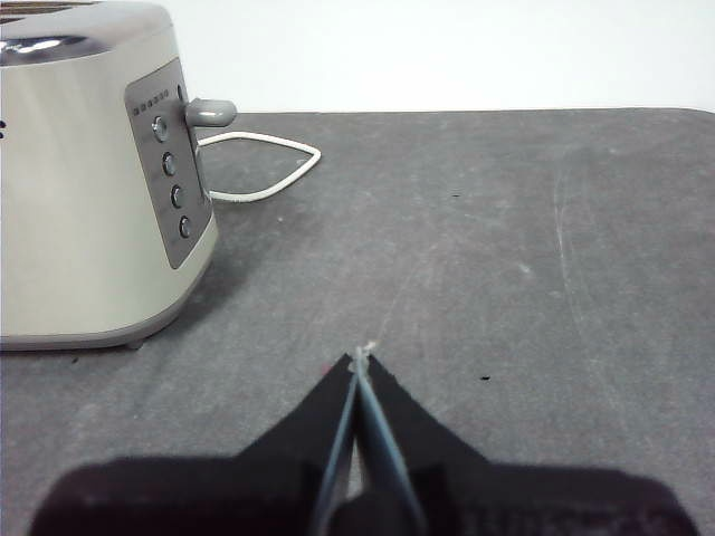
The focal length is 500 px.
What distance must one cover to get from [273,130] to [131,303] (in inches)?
17.02

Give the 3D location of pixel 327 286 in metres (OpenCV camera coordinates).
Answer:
(-0.028, 0.015, 0.367)

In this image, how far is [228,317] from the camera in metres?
0.339

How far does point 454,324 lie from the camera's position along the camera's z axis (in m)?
0.327

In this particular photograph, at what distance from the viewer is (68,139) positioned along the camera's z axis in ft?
0.771

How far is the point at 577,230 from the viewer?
0.425 metres

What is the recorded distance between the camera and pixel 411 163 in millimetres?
564

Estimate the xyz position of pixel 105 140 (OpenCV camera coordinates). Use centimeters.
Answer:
(-12.7, -6.1, 24.6)

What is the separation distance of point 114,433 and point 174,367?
5.0 cm

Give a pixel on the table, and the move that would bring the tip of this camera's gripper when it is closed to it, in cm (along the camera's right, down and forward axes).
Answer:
[535, 278], offset (12.3, -1.7, 23.4)

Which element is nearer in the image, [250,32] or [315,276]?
[315,276]

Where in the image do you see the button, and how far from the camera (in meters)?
(160,130), 0.285 meters

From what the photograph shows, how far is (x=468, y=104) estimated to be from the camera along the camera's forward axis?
71.9cm

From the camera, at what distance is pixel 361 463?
0.409 ft

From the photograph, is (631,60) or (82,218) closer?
(82,218)

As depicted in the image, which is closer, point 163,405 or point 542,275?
point 163,405

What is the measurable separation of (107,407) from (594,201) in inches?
16.72

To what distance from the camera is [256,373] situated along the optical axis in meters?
0.294

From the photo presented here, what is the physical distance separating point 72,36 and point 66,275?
11.9cm
